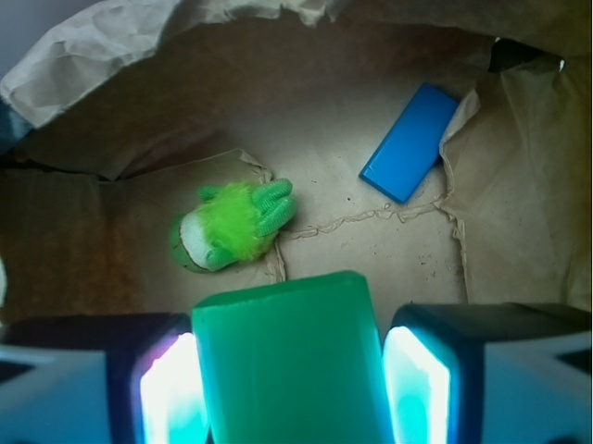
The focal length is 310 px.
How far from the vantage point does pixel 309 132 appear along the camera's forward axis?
7.79 inches

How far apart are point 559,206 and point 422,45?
0.127m

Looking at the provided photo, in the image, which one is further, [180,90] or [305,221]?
[305,221]

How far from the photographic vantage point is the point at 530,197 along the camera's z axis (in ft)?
0.571

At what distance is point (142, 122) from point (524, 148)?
22.3cm

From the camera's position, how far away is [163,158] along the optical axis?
0.197 meters

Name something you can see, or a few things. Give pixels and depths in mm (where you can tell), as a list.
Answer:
- blue block [411,141]: 179 mm
- plush toy [233,227]: 165 mm
- green block [288,351]
- paper bag [92,56]

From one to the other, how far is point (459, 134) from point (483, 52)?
0.059 m

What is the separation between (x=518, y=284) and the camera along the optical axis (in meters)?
0.172

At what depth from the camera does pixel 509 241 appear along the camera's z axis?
6.89 inches

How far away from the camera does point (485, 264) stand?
0.175 metres

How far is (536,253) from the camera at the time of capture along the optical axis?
0.564 ft

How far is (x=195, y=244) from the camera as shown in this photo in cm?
16.7

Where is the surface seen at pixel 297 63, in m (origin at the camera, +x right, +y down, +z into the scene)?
(0.009, -0.087, 0.161)

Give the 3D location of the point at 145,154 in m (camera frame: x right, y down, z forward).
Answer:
(-0.085, -0.045, 0.189)

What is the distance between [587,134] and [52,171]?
0.295 m
